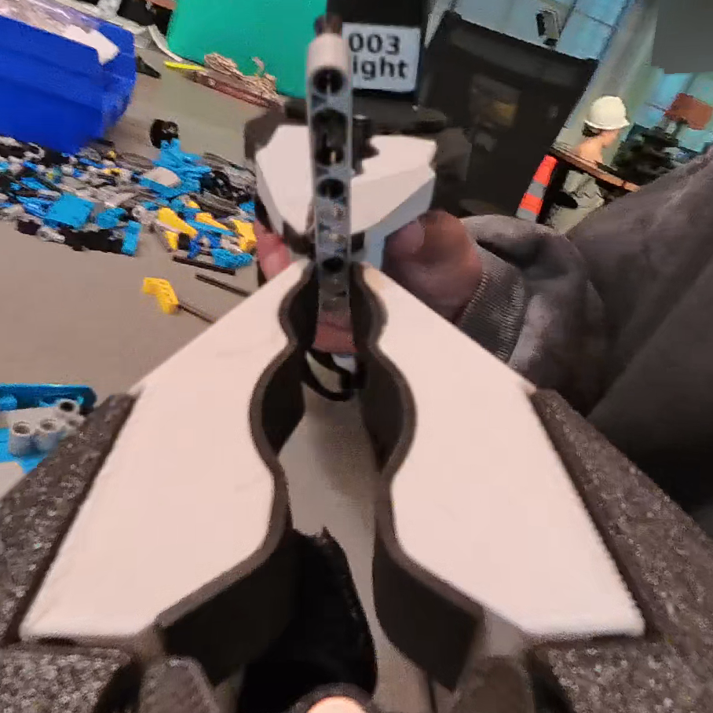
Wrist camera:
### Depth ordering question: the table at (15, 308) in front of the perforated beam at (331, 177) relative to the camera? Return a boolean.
false

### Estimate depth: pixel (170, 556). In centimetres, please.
That's 7 centimetres.

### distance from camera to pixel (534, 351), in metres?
That's 0.32 metres.

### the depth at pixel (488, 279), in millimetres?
329 millimetres, roughly.

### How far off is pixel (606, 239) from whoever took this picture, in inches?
15 inches or so.

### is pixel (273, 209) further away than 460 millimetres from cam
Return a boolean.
false

